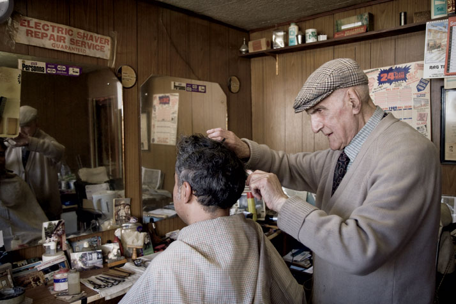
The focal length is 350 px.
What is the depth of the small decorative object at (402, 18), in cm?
280.7
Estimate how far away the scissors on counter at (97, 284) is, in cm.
198.4
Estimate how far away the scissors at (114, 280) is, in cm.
205.3
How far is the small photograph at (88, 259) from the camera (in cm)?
221.7
